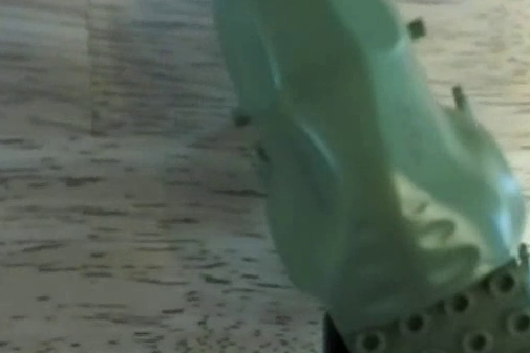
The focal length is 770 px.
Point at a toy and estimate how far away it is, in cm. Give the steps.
Pixel: (394, 196)
Endpoints: (289, 273), (507, 164)
Size in pixels = √((507 − 289)² + (273 − 164)²) = 244 px
Real size ≈ 4.1 cm
Distance from the camera = focal length × real size ÷ size in pixels = 770 × 4.1 ÷ 244 = 12.9 cm
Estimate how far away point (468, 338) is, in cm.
12.8
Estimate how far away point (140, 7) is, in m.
0.15
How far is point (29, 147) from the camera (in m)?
0.16
